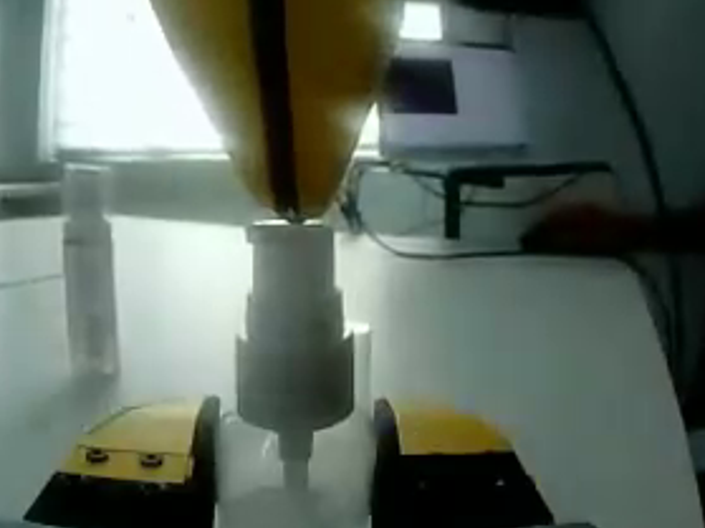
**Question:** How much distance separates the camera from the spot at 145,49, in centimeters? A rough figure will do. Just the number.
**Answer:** 168

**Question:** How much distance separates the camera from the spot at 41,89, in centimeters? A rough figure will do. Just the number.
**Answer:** 197

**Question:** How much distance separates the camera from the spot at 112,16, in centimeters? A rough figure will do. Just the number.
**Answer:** 173

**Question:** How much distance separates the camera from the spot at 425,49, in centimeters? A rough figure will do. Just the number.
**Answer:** 98

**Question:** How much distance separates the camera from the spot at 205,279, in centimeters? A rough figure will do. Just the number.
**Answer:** 60

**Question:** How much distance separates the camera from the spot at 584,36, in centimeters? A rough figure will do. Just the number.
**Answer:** 102

